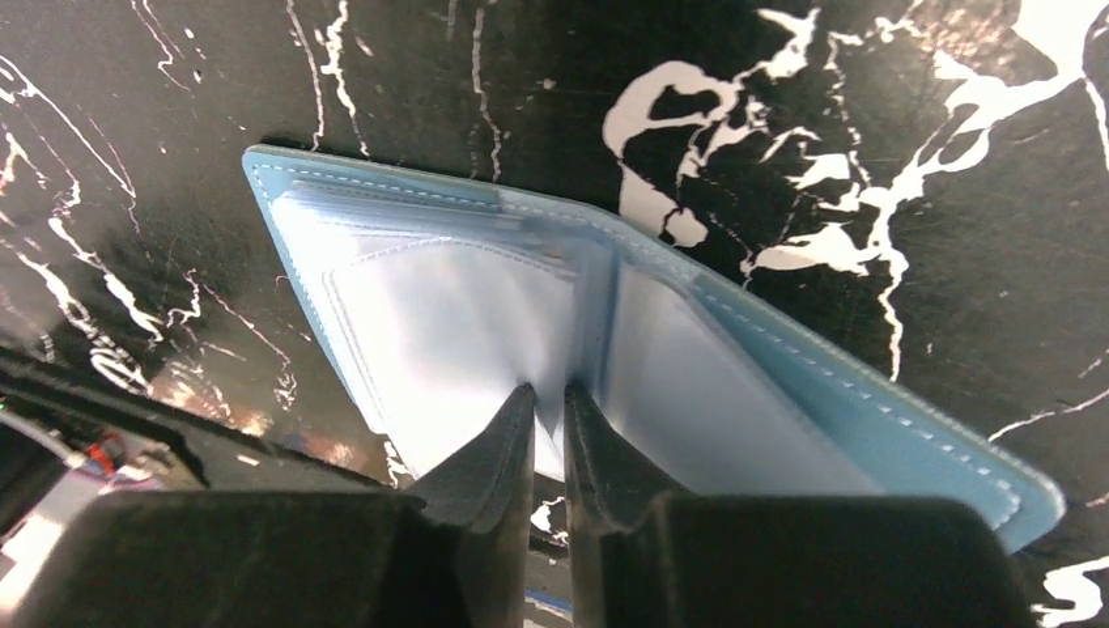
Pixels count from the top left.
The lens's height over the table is 86 mm.
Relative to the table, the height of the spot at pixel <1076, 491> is 0 mm.
